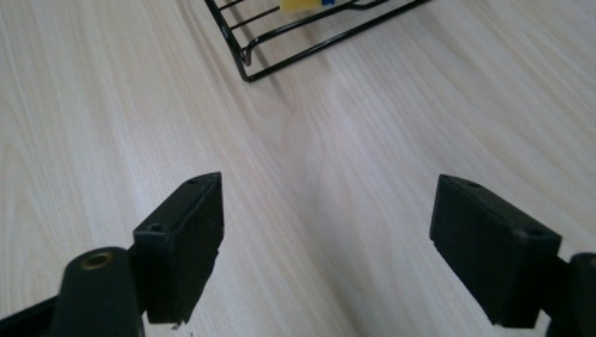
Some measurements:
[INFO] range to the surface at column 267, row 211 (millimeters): 183
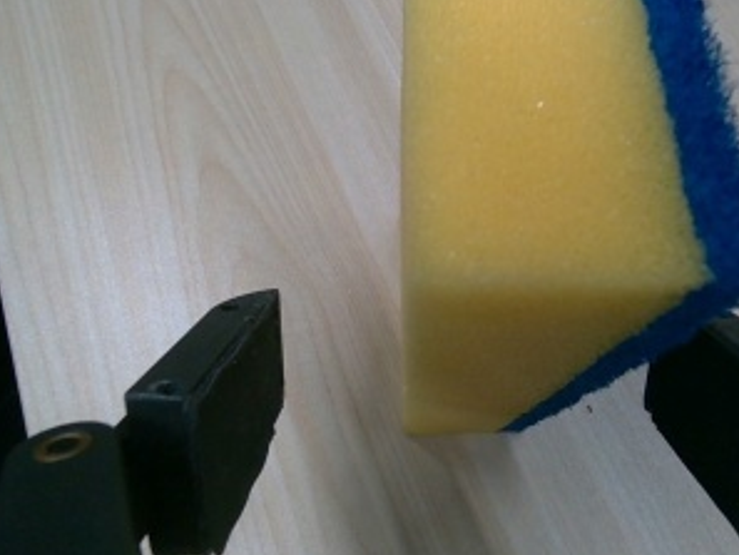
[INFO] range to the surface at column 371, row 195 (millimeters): 176
